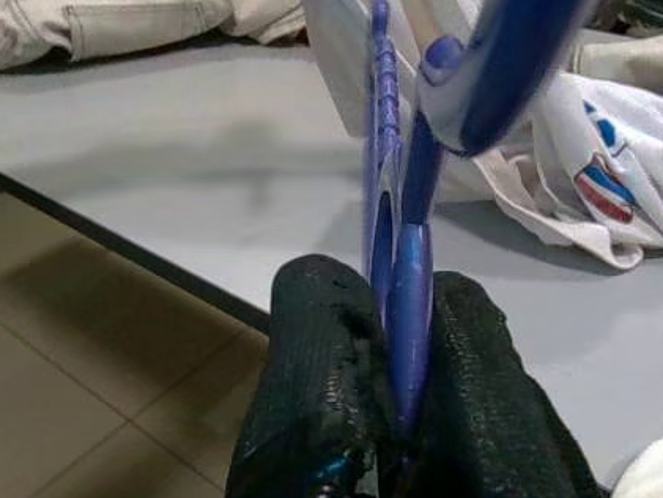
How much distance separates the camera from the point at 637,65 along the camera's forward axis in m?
0.413

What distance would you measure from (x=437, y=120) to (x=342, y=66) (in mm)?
254

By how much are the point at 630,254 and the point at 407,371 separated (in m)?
0.322

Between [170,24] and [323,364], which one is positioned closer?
[323,364]

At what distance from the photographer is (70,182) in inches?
17.53

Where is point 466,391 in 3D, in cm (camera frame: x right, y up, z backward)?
(1.3, -1.4, -6.3)

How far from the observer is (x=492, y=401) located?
6.2 centimetres

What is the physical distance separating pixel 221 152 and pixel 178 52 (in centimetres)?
27.6

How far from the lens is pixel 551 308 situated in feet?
1.037

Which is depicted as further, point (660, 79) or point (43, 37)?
point (43, 37)

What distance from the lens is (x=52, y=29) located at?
63.4cm

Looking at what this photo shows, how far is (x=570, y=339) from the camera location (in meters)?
0.299

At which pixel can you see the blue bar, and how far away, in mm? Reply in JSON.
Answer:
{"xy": [400, 286], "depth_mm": 74}

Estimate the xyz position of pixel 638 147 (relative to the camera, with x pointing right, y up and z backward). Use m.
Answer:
(0.167, 0.055, -0.343)

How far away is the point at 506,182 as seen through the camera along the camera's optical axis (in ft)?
1.223

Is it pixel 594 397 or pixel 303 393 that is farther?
pixel 594 397

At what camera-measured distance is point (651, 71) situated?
41.1 centimetres
